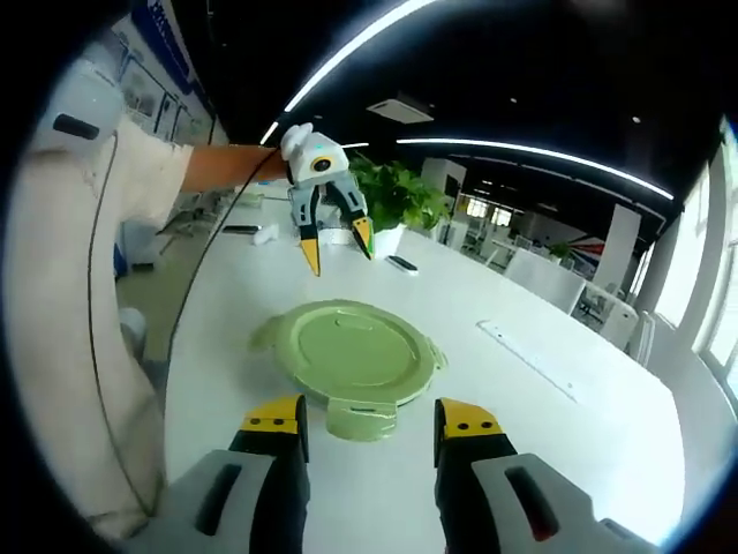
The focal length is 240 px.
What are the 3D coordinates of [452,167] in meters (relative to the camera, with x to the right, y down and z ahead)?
(1.831, -2.971, 5.504)

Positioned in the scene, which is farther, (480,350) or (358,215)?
(480,350)

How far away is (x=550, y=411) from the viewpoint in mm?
282

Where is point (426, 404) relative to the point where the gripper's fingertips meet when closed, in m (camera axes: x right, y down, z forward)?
(0.046, 0.093, 0.149)

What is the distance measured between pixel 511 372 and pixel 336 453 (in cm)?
33.2

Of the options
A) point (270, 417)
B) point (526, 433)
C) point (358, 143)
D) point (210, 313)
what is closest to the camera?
point (270, 417)

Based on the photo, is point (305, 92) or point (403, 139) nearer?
point (305, 92)

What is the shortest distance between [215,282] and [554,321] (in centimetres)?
96.6

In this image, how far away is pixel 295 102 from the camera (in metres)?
3.659

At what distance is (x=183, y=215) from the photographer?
2.757 meters

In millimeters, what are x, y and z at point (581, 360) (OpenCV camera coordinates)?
(525, 196, 454)

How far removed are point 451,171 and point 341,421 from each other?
6489 mm

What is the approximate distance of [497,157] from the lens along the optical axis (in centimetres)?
429.5

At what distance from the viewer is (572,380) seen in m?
0.369

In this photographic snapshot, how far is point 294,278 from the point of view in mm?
514

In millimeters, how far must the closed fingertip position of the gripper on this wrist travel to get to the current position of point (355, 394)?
67

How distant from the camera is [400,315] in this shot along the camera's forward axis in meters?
0.478

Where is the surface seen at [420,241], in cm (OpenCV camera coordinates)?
(21.6, -23.5, 129.7)

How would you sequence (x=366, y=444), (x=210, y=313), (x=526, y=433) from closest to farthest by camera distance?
(x=366, y=444) → (x=526, y=433) → (x=210, y=313)

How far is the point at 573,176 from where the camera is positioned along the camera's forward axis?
3.222m

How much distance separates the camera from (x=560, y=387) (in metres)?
0.344

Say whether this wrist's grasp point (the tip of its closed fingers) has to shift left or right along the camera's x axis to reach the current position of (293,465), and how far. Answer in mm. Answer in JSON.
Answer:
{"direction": "left", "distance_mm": 38}

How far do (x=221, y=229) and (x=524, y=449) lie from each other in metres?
0.988

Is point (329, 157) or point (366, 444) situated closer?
point (366, 444)

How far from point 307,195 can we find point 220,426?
0.302 metres

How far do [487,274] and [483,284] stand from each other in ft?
0.679

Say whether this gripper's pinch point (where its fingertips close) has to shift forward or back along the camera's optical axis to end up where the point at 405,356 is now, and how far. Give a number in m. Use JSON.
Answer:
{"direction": "forward", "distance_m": 0.118}
